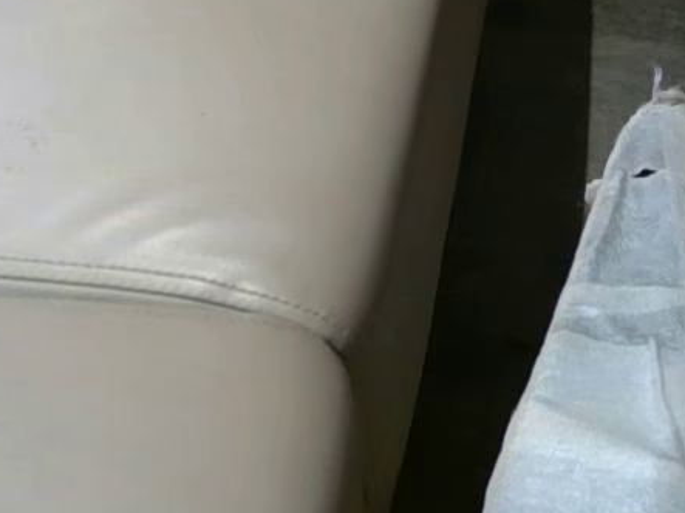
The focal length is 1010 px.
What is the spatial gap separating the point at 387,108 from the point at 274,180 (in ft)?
0.228

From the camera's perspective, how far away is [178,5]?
0.514 metres

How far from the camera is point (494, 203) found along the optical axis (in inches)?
38.95

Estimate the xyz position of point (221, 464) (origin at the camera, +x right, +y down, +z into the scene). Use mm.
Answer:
(-38, 70, 364)

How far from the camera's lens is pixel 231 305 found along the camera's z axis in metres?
0.410

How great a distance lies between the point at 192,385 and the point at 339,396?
53 mm

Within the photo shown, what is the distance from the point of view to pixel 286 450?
0.370 meters

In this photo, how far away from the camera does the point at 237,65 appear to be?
48.6 cm

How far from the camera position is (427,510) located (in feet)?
2.616

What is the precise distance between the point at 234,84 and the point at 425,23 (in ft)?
0.358

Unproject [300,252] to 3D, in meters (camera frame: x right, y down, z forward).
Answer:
(-0.015, -0.002, 0.423)

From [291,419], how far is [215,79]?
0.177 metres

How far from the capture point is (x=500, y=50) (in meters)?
1.133

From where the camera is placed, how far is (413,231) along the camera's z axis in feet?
1.640

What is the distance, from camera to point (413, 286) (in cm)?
51.5

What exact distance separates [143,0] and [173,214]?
0.459 feet

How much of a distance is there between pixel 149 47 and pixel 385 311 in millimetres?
169

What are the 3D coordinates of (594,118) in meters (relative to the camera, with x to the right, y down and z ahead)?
(0.270, -0.149, 1.055)
